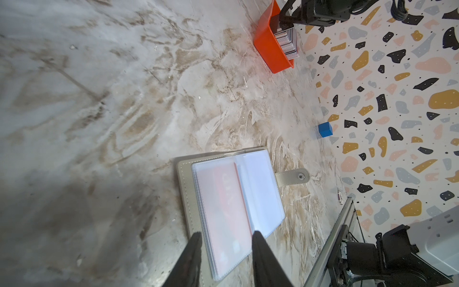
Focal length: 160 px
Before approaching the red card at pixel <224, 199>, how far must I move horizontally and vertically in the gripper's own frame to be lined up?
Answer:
left by 0.1 cm and down by 2.6 cm
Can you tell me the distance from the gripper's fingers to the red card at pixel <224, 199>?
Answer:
about 6.9 cm
